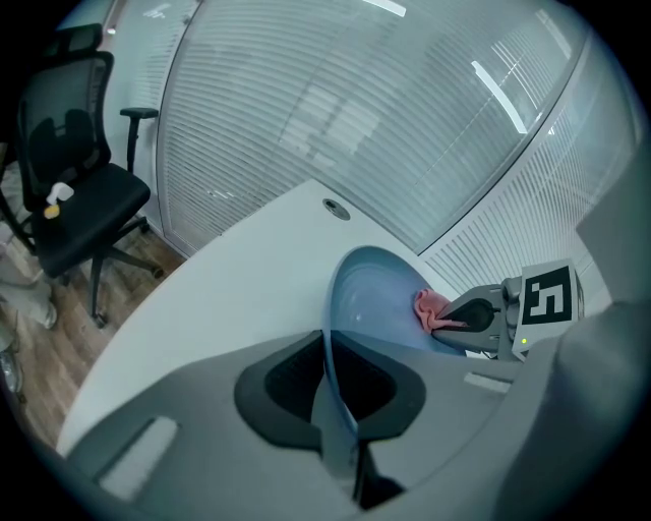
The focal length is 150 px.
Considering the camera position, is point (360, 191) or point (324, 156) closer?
point (324, 156)

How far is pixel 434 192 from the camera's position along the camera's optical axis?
341 millimetres

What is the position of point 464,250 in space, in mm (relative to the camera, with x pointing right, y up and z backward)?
(459, 24, -407)

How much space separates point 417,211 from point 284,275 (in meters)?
0.408

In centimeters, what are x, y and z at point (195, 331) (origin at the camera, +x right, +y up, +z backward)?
(-7.9, -4.5, -7.2)

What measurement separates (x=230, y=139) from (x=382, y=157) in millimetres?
447

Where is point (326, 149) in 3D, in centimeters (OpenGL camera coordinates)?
(0.1, 27.2, -33.6)

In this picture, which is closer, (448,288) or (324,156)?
(324,156)

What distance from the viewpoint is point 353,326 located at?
0.144 m

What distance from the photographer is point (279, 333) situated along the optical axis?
10.3 centimetres

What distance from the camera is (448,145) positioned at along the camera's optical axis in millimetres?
262

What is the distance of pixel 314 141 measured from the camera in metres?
0.330

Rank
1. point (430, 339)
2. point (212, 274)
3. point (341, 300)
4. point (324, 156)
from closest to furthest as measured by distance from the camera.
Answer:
point (212, 274)
point (341, 300)
point (430, 339)
point (324, 156)

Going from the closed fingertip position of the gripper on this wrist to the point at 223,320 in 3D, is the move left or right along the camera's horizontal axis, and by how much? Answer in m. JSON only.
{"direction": "left", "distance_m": 0.076}

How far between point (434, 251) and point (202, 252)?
21.71 inches

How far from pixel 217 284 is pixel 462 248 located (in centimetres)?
61.1

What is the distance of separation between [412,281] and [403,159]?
29.7 cm

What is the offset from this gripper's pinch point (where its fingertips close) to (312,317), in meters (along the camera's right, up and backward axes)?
(-0.019, 0.002, -0.016)

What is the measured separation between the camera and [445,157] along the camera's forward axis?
28.2cm

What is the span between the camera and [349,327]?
0.462ft

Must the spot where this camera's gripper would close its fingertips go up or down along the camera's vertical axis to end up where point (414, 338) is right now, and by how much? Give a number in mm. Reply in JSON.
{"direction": "down", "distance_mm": 54}

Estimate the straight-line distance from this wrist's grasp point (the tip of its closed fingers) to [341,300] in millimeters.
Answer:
39

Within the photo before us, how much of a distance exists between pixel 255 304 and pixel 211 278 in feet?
0.127

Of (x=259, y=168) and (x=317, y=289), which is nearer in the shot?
(x=317, y=289)

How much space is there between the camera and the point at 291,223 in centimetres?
19.4

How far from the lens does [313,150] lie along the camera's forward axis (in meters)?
0.342

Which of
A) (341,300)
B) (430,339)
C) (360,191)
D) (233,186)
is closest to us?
(341,300)
